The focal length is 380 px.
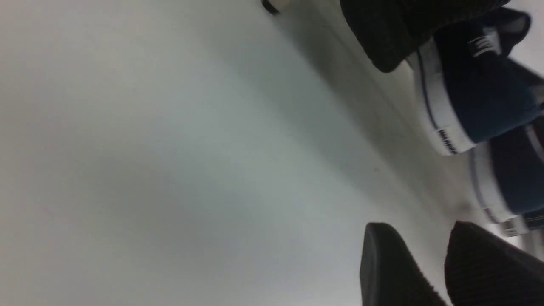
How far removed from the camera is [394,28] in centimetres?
24.2

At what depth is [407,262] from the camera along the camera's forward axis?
0.092 m

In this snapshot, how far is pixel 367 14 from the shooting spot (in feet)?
0.787

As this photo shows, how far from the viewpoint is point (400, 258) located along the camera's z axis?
97mm

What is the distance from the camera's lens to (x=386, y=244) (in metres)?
0.102

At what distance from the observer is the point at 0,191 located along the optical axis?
0.434 feet

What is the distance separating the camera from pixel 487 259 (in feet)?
0.336

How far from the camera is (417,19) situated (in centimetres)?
24.0
